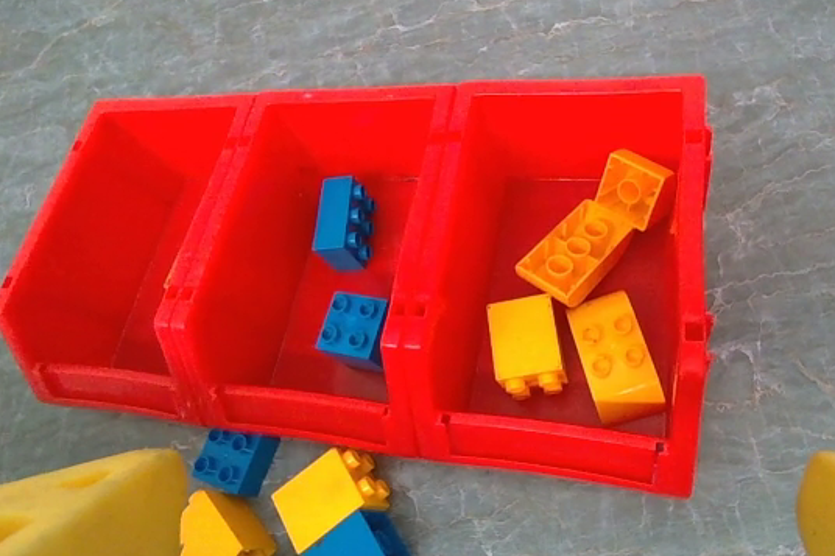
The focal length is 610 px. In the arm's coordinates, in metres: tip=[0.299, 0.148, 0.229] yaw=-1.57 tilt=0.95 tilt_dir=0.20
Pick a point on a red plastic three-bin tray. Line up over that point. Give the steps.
Red plastic three-bin tray: pixel (221, 287)
Going straight down, the gripper lands at: (618, 534)
Gap right in the image ≈ -0.183 m
Gap up in the image ≈ 0.114 m
Image right, in the arm's axes = (cos(yaw), sin(yaw)) = (cos(-1.57), sin(-1.57)) = (0.001, -1.000)
Image up, in the arm's axes = (-sin(yaw), cos(yaw)) = (1.000, 0.001)
Move = gap right * image right + gap up * image up = -0.183 * (0.001, -1.000) + 0.114 * (1.000, 0.001) = (0.114, 0.183) m
Target = tip + move = (0.299, 0.148) + (0.114, 0.183) = (0.413, 0.331) m
Distance to move = sqrt(0.114^2 + 0.183^2) = 0.216 m
Already lined up (within 0.02 m)? 0.216 >= 0.02, so no
